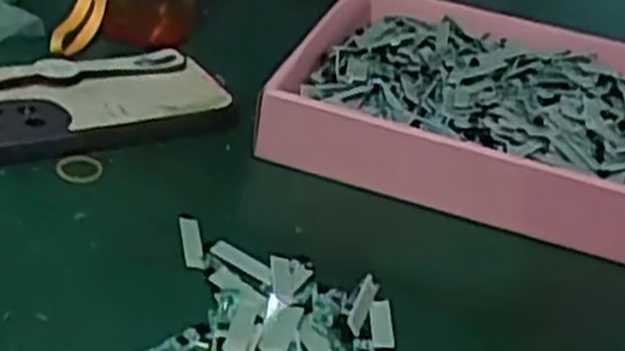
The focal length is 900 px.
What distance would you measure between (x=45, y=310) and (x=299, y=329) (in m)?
0.098

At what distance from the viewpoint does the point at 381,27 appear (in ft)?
2.034

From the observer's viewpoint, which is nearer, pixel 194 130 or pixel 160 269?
pixel 160 269

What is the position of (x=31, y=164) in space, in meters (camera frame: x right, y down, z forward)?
(-0.137, -0.005, 0.437)

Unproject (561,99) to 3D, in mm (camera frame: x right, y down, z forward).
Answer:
(152, -46, 555)

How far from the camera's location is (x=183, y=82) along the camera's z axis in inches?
20.15

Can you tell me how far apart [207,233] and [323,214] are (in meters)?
0.067

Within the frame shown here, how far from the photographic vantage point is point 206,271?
384 mm

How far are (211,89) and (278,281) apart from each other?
16.5cm

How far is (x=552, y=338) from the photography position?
400mm

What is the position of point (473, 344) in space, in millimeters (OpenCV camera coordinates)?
(68, 71, 385)

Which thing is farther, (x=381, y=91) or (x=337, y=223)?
(x=381, y=91)

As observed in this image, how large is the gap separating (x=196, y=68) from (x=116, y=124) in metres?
0.083

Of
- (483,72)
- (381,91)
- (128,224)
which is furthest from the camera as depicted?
(483,72)

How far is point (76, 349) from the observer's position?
335mm

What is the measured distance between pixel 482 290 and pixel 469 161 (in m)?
0.063

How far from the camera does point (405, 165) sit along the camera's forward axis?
1.477 ft

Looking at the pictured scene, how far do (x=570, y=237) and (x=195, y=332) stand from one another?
0.201 meters

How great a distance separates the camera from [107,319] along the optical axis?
351 mm

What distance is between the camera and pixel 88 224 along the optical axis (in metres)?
0.401

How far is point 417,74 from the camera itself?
578 millimetres

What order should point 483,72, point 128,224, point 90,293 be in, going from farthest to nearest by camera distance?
point 483,72 → point 128,224 → point 90,293
